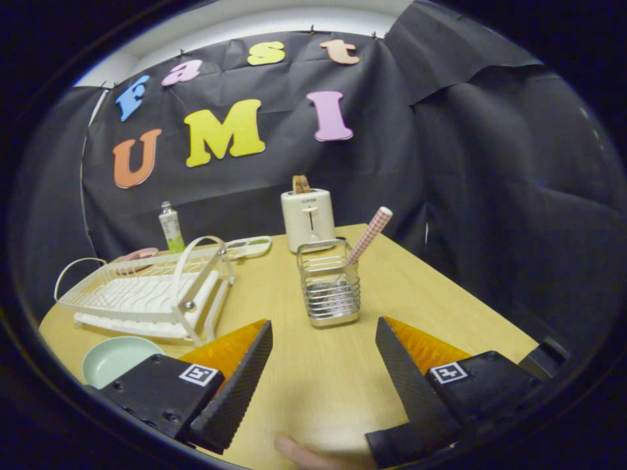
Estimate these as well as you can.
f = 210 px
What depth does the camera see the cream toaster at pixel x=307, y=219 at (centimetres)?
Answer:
About 49.9 cm
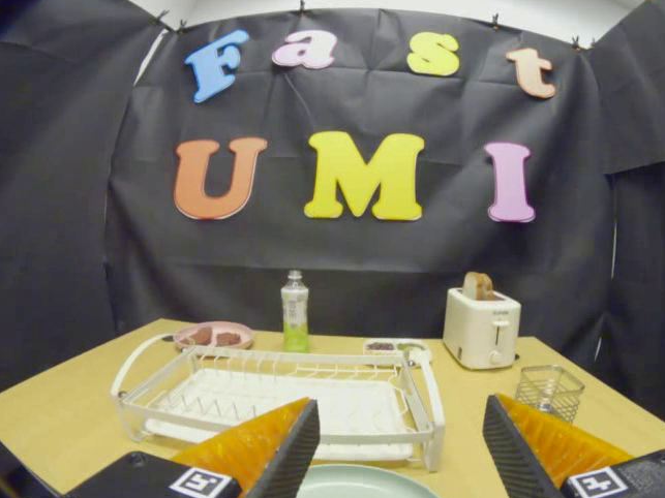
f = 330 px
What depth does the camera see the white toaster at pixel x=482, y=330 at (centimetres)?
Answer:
About 60.6 cm
